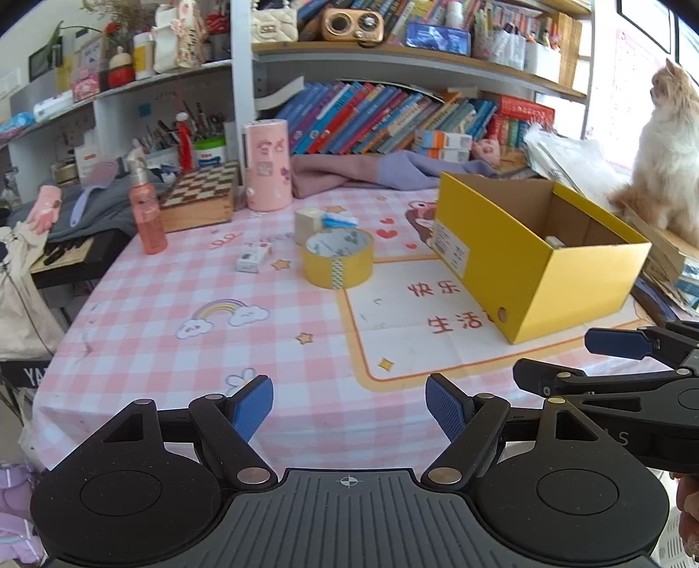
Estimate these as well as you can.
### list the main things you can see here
A covered table, an open box, a roll of tape, a pump bottle, a row of books, shelves, a fluffy cat-like figure and a black gripper.

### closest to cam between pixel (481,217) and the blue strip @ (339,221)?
Pixel (481,217).

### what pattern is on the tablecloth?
It has a pink and white check with printed motifs such as a rainbow, clouds and stars.

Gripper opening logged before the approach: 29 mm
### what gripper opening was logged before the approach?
The logged gripper opening was 29 mm.

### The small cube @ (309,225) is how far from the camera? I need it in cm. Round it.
43 centimetres.

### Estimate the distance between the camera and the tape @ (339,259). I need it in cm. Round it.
36 centimetres.

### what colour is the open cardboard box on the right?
Yellow

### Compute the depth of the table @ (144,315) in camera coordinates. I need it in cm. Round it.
34 centimetres.

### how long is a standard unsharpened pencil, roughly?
A standard unsharpened pencil is about 19 cm long.

